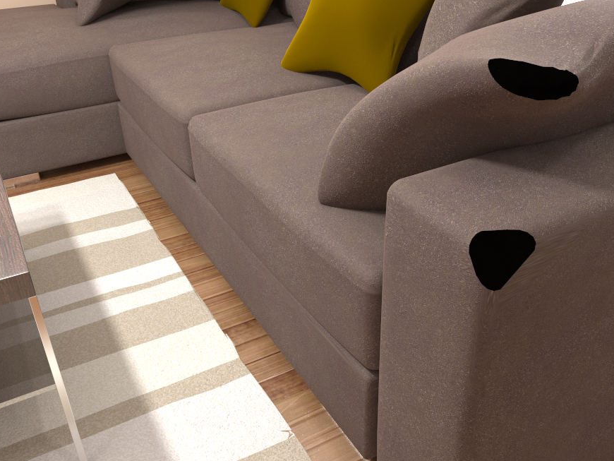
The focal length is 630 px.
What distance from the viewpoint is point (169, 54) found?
244cm

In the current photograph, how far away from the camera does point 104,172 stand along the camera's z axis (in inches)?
113

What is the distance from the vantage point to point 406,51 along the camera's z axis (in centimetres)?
208

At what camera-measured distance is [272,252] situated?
1513mm

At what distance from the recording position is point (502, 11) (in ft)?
4.66

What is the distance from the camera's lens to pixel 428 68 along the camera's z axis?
98 cm

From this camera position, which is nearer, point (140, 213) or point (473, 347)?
point (473, 347)

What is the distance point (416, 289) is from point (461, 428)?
0.24 meters

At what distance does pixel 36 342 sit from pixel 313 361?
0.64 m

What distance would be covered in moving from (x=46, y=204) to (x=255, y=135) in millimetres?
1297

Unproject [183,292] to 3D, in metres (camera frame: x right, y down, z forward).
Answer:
(-0.40, 0.20, 2.04)

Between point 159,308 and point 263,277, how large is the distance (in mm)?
485

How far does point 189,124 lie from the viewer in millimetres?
1894

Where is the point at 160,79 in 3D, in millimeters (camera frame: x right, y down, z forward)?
(-516, -533, 2202)

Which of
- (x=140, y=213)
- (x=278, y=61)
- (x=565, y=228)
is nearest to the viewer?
(x=565, y=228)

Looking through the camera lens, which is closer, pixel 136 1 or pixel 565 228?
pixel 565 228

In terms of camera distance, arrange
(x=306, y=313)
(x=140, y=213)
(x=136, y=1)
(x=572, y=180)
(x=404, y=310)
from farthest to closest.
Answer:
(x=136, y=1)
(x=140, y=213)
(x=306, y=313)
(x=404, y=310)
(x=572, y=180)

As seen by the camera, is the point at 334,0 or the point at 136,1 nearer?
the point at 334,0

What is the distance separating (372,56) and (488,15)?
0.52 meters

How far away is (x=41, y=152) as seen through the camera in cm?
273

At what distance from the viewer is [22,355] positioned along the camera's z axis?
1.40 metres

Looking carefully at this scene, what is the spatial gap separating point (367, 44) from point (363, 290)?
1002mm

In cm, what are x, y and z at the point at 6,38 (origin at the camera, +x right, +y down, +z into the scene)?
(-131, -84, 272)
